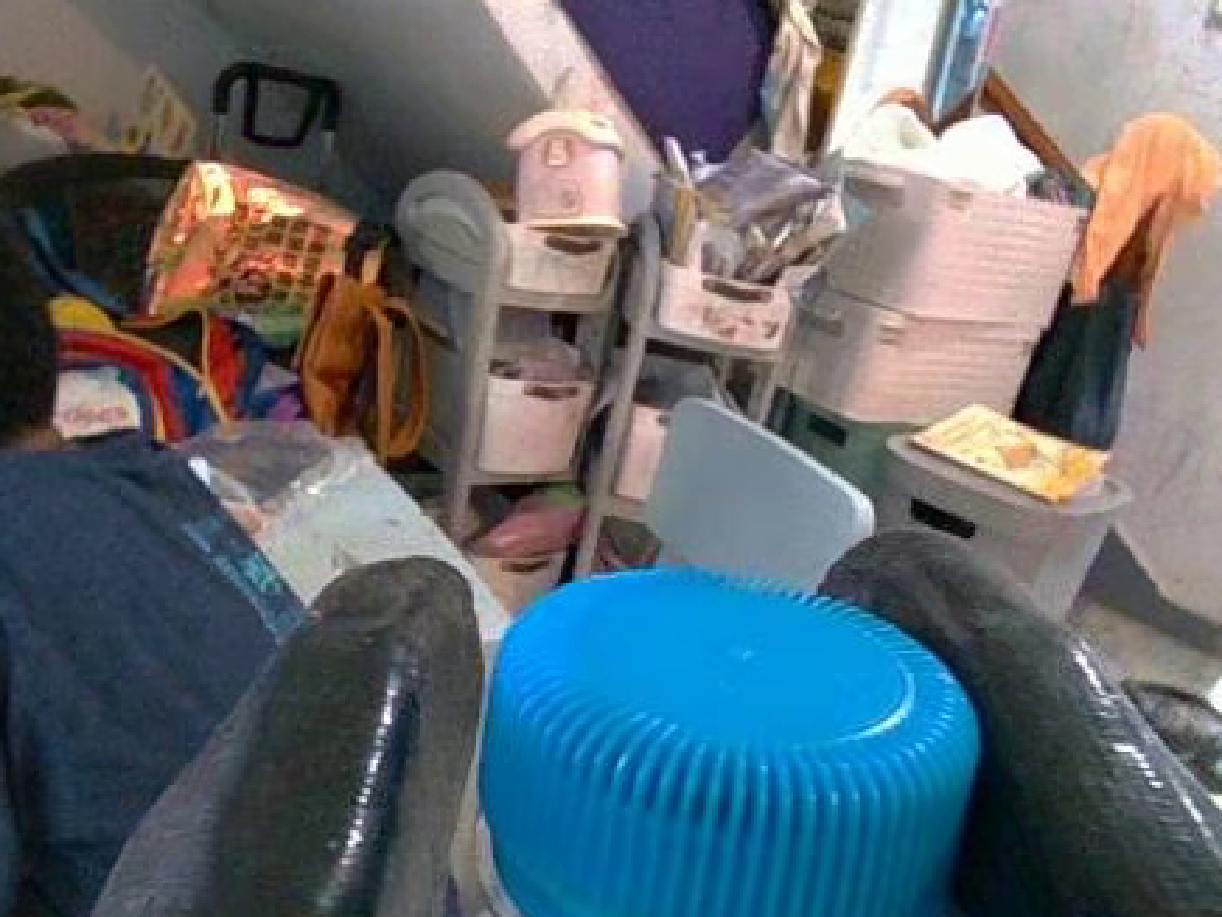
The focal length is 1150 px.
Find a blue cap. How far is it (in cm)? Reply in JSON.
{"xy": [730, 778], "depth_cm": 6.6}
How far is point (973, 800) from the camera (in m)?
0.07
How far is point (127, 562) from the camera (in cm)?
61.5
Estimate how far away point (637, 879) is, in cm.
6.7
